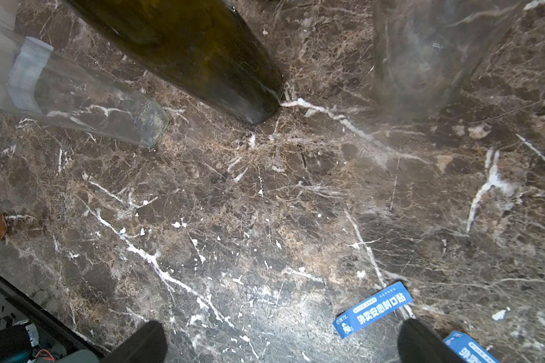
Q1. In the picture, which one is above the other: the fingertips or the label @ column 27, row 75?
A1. The label @ column 27, row 75.

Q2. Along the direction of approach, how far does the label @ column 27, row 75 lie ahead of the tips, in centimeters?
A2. 17.3

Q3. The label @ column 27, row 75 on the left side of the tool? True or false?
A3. True.

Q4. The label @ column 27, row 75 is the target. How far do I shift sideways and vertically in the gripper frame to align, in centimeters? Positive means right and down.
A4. -22.7, -7.7

